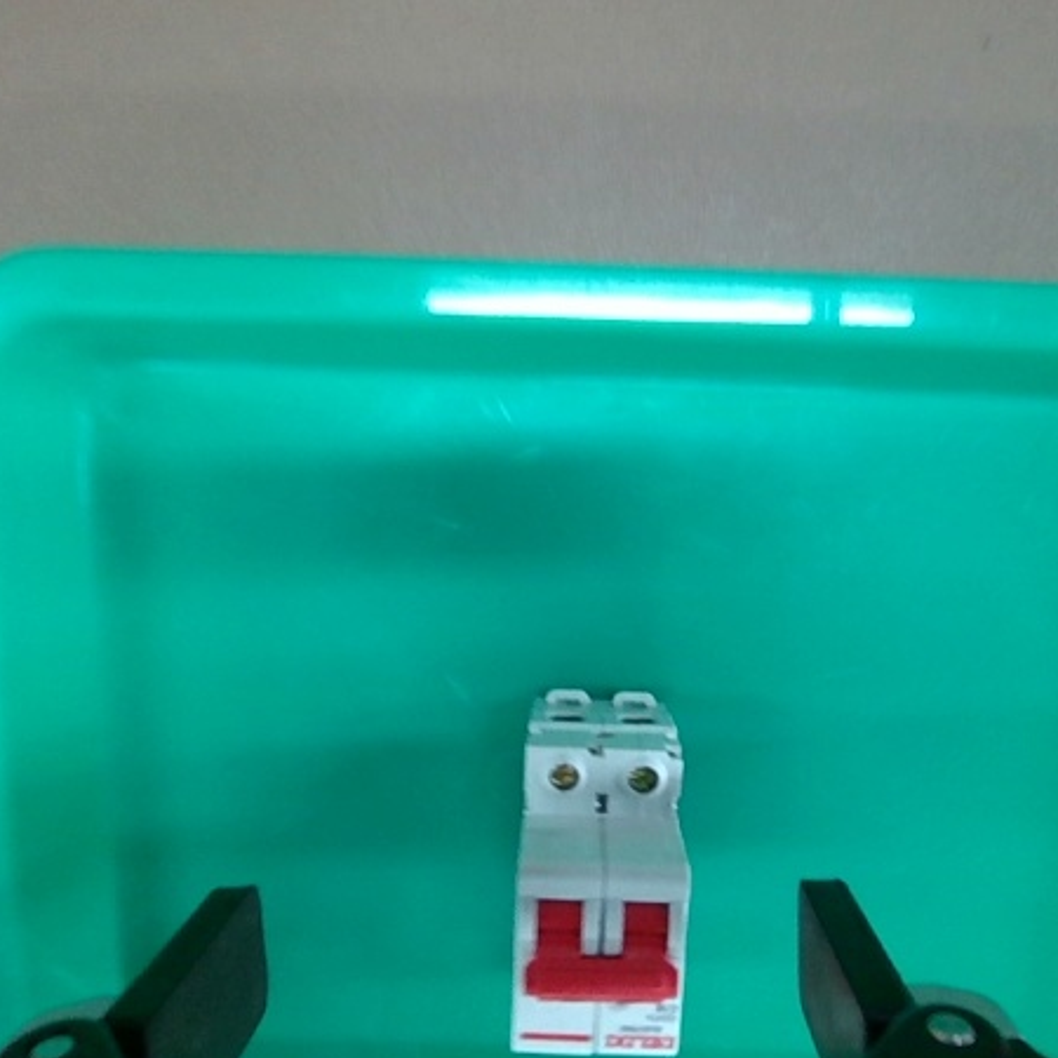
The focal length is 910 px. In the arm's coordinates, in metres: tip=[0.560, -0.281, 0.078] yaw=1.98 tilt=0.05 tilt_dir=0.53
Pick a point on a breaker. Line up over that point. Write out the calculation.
Breaker: at (605, 880)
Spot straight below the gripper: (540, 805)
Gap right in the picture ≈ 0.014 m
Gap up in the picture ≈ -0.008 m
Picture right, in the arm's axes = (cos(yaw), sin(yaw)) = (cos(1.98), sin(1.98)) = (-0.398, 0.917)
Picture up, in the arm's axes = (-sin(yaw), cos(yaw)) = (-0.917, -0.398)
Move = gap right × picture right + gap up × picture up = 0.014 × (-0.398, 0.917) + (-0.008) × (-0.917, -0.398) = (0.002, 0.016) m
Target = tip + move = (0.560, -0.281) + (0.002, 0.016) = (0.562, -0.265) m
Distance to move = √(0.002² + 0.016²) = 0.016 m
Lined up before the move (within 0.02 m)? 0.016 < 0.02, so yes
